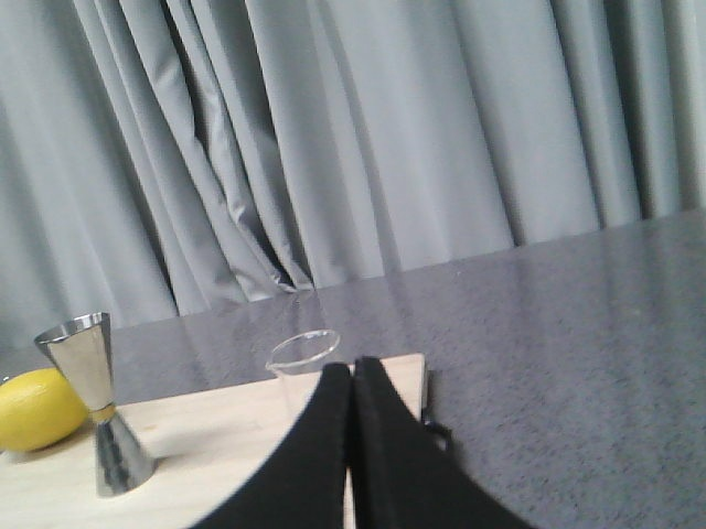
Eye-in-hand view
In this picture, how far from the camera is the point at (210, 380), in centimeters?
57
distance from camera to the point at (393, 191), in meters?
0.77
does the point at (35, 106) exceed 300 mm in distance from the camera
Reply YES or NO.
YES
